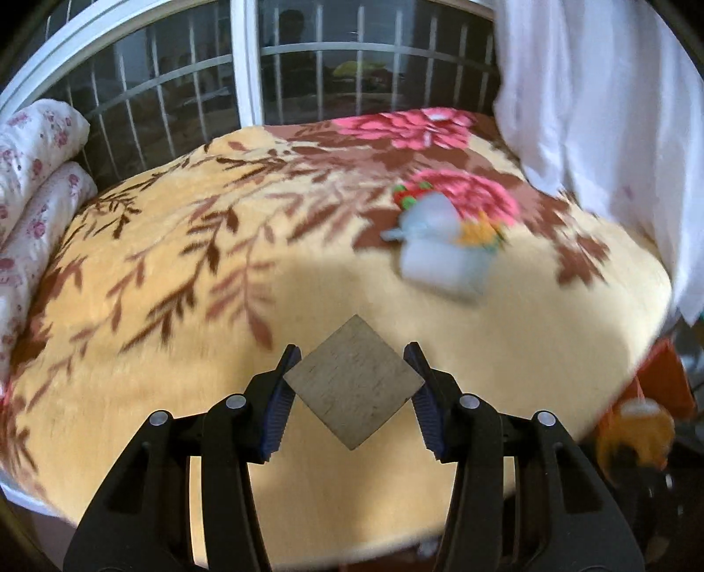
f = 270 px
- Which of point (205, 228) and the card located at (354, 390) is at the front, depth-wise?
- The card located at (354, 390)
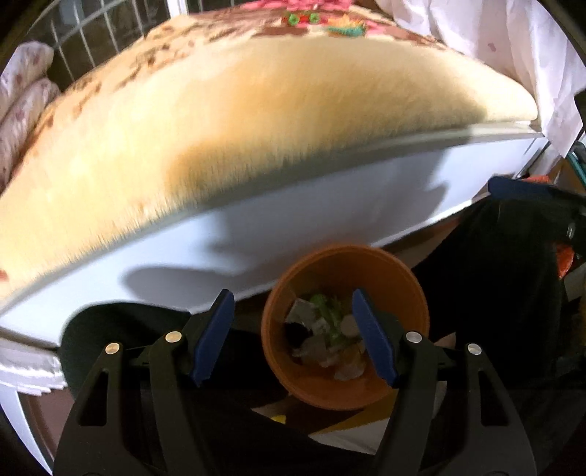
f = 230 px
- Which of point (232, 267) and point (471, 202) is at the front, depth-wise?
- Point (232, 267)
